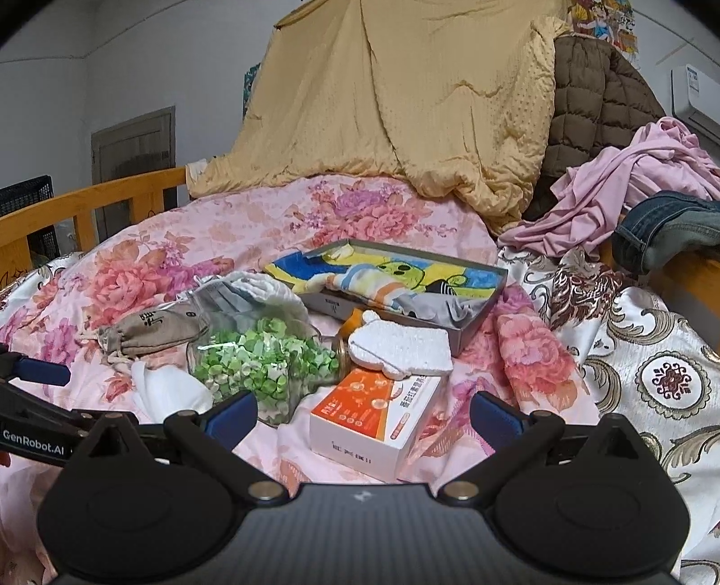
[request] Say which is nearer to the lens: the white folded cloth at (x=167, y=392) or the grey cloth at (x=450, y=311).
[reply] The white folded cloth
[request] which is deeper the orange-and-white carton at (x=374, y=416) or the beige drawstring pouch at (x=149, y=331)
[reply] The beige drawstring pouch
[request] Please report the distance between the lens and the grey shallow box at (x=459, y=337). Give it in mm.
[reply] Around 361 mm
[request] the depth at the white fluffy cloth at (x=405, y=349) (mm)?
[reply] Around 303 mm
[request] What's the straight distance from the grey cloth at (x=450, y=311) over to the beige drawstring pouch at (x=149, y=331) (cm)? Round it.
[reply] Around 36 cm
